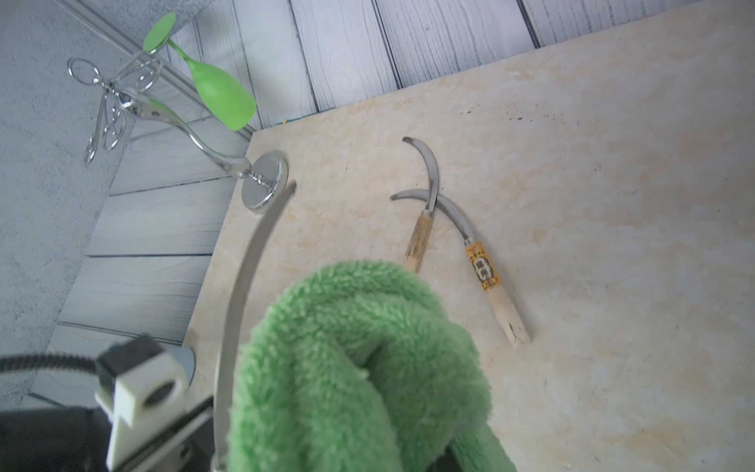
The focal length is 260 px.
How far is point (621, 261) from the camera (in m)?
0.277
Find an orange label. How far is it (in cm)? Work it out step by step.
Position in the image: (486, 272)
Opposite edges: (472, 244), (493, 286)
Size in pixels = √((493 - 472)² + (286 - 244)²) = 47 px
Real size ≈ 5.5 cm
Depth = focal length · real size / size in pixels = 260 · 5.5 / 47 = 30.4 cm
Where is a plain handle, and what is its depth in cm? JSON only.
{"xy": [507, 315], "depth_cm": 29.9}
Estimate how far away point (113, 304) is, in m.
0.575
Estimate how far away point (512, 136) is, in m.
0.374
